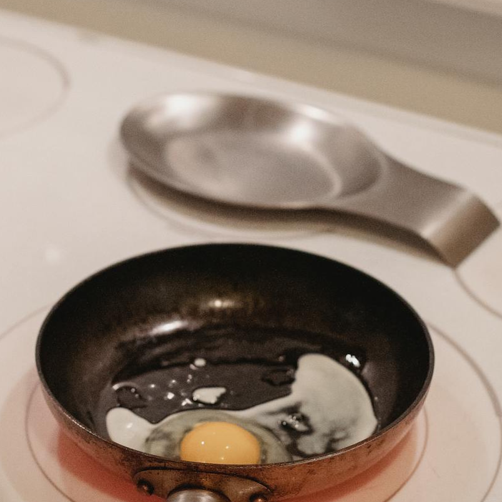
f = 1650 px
Operator: Estimate which is larger: the egg white or the stainless steel spoon rest.
Robot: the stainless steel spoon rest
Operator: I'd like the real length of the black non-stick pan interior, please.
Robot: about 7.6 inches
